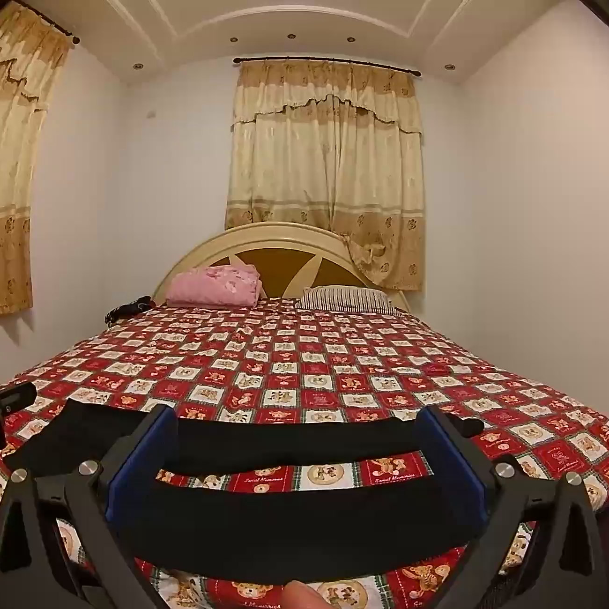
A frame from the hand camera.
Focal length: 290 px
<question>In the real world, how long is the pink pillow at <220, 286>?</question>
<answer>roughly 0.60 meters</answer>
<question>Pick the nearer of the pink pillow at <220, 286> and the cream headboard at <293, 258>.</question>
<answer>the pink pillow</answer>
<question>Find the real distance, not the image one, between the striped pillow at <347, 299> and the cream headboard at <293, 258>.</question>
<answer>roughly 0.52 meters</answer>
